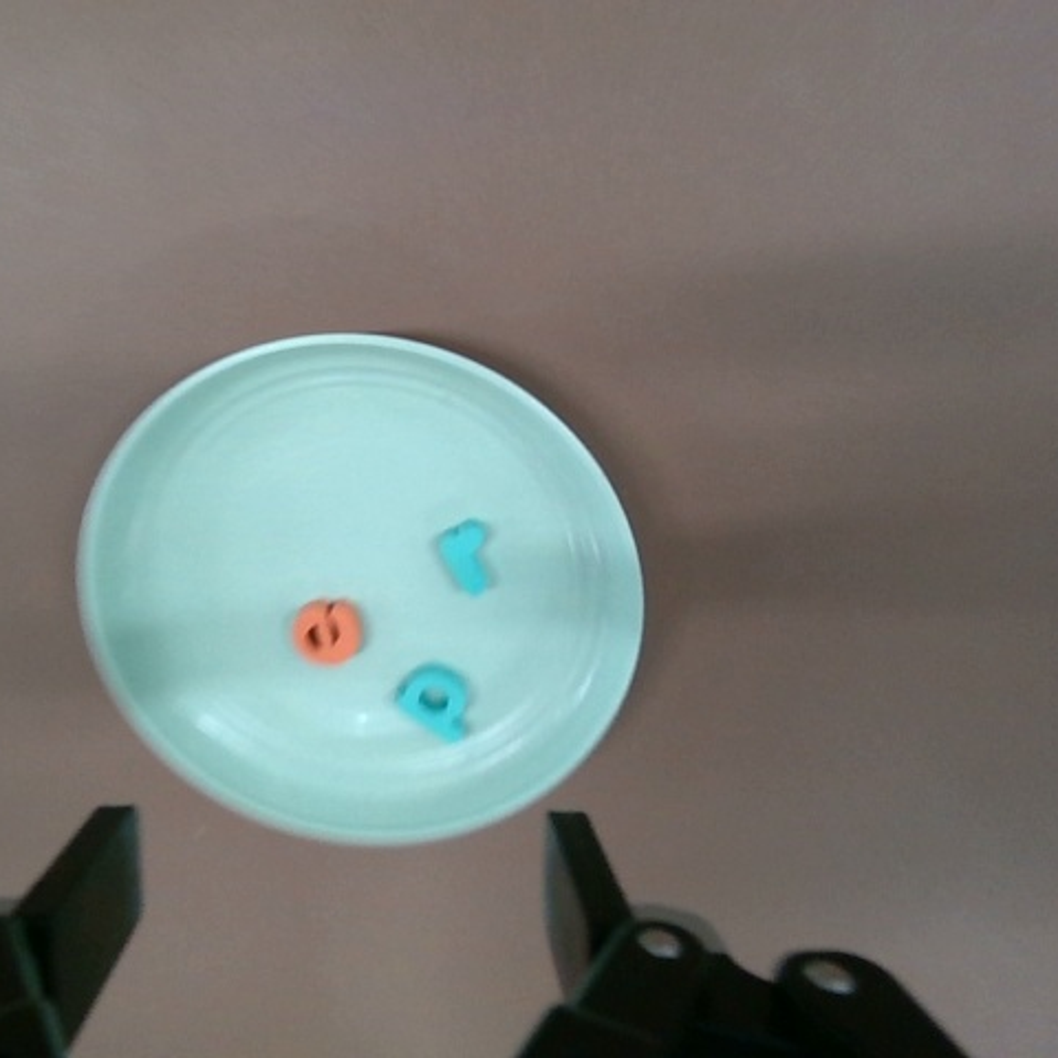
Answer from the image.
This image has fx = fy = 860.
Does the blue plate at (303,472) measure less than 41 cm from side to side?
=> Yes.
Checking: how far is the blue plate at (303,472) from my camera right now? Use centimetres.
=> 30.4 cm.
